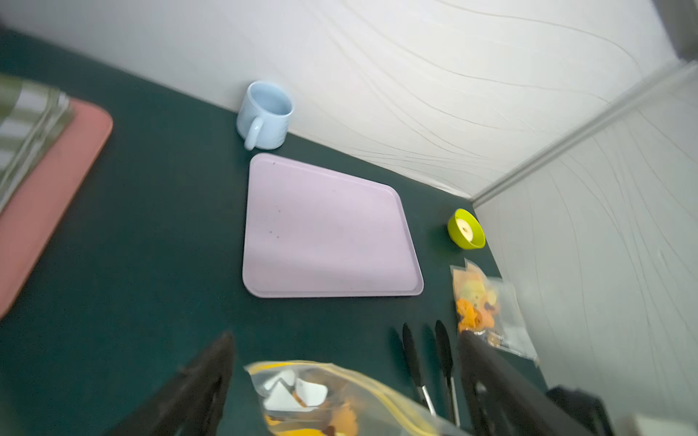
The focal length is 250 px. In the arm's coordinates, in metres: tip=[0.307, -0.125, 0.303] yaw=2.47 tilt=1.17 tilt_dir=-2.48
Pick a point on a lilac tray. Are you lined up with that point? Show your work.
Lilac tray: pixel (328, 241)
Going straight down, the gripper lands at: (227, 387)
Gap right in the picture ≈ 0.124 m
Gap up in the picture ≈ 0.224 m
Picture right, in the arm's axes = (cos(yaw), sin(yaw)) = (cos(2.47), sin(2.47)) = (-0.783, 0.622)
Picture up, in the arm's axes = (-sin(yaw), cos(yaw)) = (-0.622, -0.783)
Move = gap right × picture right + gap up × picture up = 0.124 × (-0.783, 0.622) + 0.224 × (-0.622, -0.783) = (-0.236, -0.098) m
Target = tip + move = (0.307, -0.125) + (-0.236, -0.098) = (0.071, -0.223) m
Length of the move = √((-0.236)² + (-0.098)²) = 0.256 m
Lined up (within 0.02 m)? 0.256 ≥ 0.02, so no
